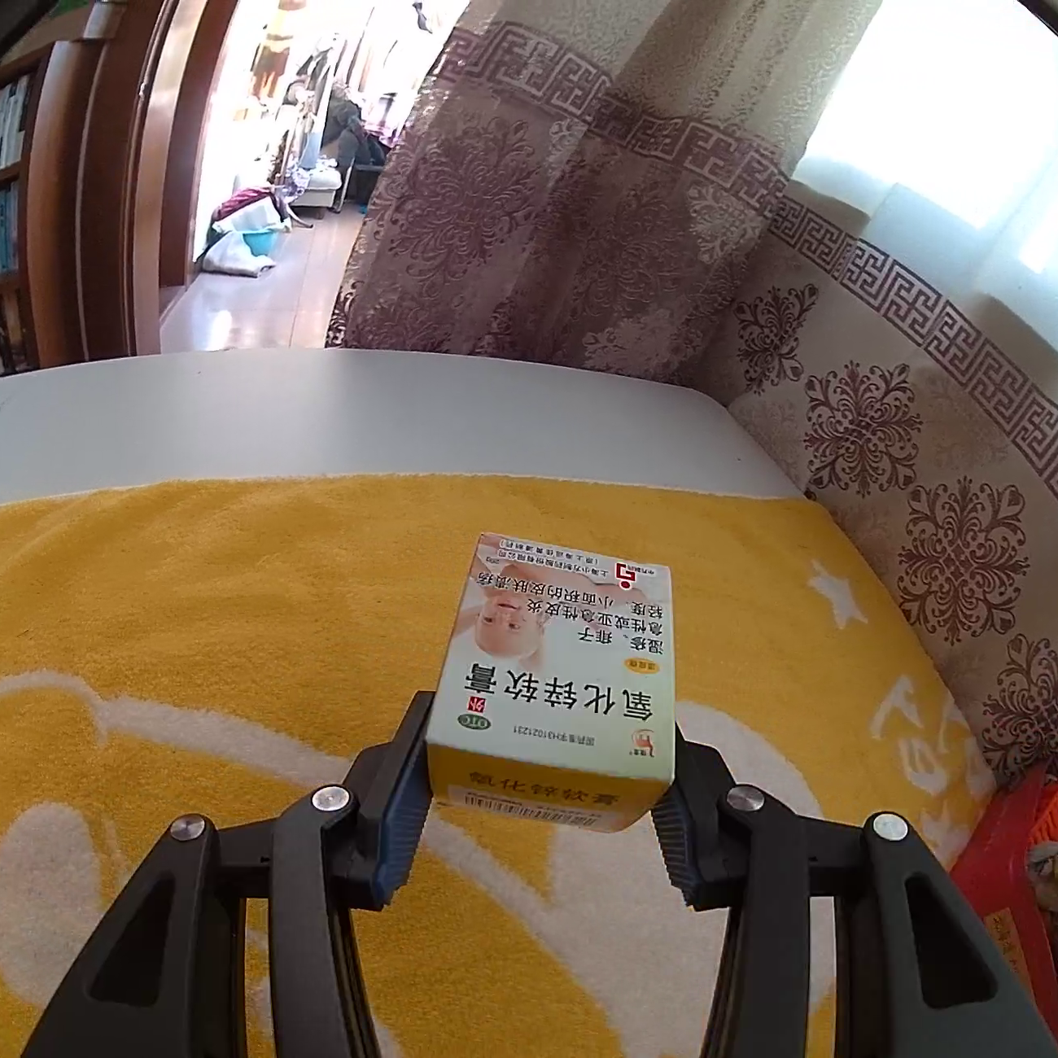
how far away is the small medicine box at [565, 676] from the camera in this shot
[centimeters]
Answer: 9.0 centimeters
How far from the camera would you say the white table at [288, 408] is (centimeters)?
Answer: 26.1 centimeters
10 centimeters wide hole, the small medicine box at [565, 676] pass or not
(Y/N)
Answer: Y
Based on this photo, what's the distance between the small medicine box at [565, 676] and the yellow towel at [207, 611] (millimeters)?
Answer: 149 millimeters
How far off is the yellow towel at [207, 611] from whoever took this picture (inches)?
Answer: 6.3 inches
